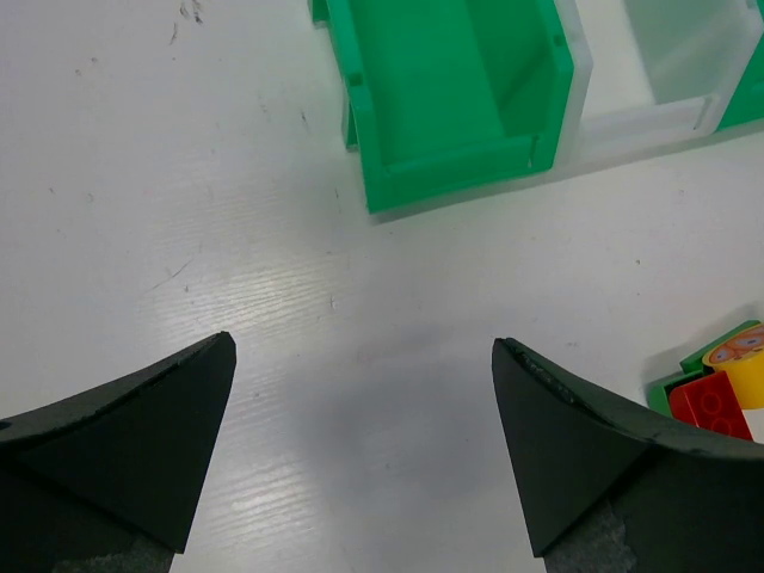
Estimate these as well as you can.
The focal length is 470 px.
Question: With the white bin seen at 669,72 as the goal, is the required motion of the green bin seen at 460,102 to the left or to the right in the image?
Answer: Right

Question: Along the horizontal axis of the image, is the green-red-yellow lego seen at 722,388 left or right of the green bin seen at 460,102?
Answer: Right

Question: Does the green bin seen at 460,102 need to move down or up in the image so that it reaches the green-red-yellow lego seen at 722,388?
Answer: Down

Question: Image-space vertical direction of the white bin seen at 669,72 relative to the green-red-yellow lego seen at 722,388: up or down?
Answer: Up

